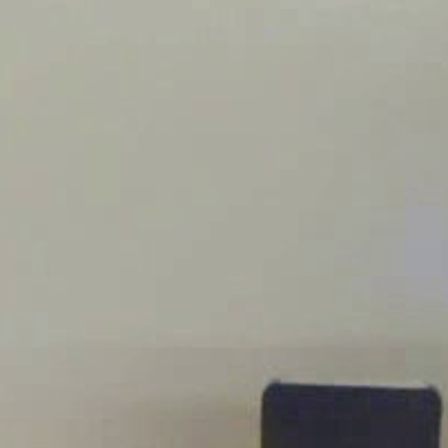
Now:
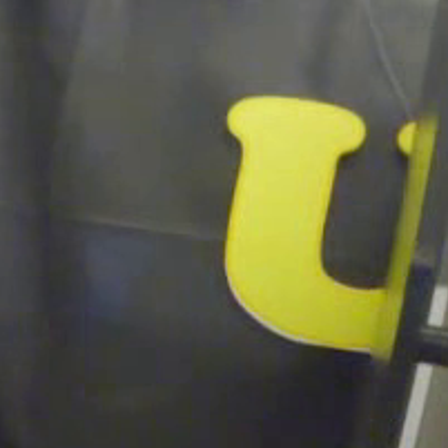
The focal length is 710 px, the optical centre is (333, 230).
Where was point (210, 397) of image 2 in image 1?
out of view
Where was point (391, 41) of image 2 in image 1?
hidden
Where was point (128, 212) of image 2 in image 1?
out of view
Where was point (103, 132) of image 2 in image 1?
out of view
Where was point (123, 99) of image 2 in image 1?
out of view
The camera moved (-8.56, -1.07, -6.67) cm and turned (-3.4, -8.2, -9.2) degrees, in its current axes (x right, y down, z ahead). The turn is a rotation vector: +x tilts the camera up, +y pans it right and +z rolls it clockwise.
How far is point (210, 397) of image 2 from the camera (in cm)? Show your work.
Same point in image 1: out of view, so can't triangulate
Depth by eye ≈ 34.9 cm
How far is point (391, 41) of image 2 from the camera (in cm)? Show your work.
Same point in image 1: hidden, so can't triangulate
Depth by eye ≈ 35.2 cm
